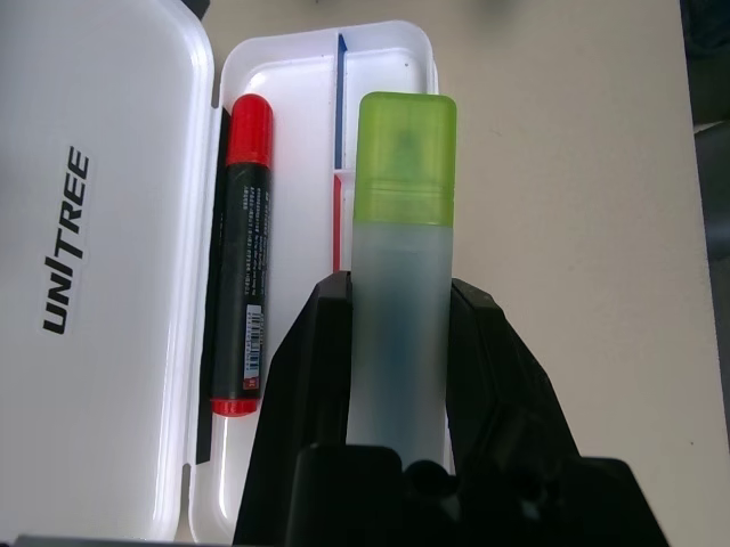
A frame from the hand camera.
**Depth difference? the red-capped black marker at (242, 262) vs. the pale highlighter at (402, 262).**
2.2 inches

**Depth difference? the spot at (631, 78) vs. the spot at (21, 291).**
2.1 inches

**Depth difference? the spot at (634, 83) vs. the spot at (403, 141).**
2.2 inches

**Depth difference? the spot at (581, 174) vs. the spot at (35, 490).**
2.0 inches

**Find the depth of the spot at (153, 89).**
6.3 inches

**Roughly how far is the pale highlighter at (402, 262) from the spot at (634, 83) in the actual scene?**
5.1 inches

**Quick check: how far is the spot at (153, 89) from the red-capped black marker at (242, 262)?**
2.7 inches

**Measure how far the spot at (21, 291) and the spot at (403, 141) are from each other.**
4.1 inches

